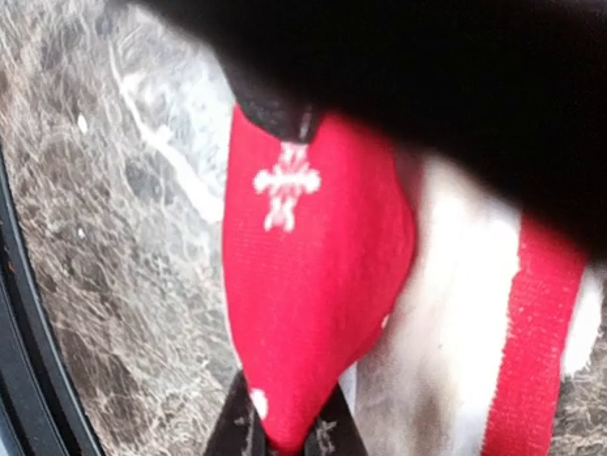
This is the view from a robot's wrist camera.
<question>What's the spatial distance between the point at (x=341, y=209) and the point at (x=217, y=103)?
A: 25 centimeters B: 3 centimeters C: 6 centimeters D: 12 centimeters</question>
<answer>C: 6 centimeters</answer>
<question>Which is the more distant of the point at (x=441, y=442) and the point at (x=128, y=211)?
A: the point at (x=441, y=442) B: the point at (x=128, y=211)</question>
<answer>B: the point at (x=128, y=211)</answer>
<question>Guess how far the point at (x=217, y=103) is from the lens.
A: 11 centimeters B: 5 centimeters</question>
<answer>A: 11 centimeters</answer>
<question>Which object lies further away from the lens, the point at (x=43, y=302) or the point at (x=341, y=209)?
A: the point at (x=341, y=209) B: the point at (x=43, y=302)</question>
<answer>B: the point at (x=43, y=302)</answer>
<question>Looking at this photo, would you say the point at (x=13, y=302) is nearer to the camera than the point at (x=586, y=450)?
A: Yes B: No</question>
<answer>B: No</answer>
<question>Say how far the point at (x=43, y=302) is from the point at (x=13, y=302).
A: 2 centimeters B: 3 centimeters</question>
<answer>A: 2 centimeters</answer>
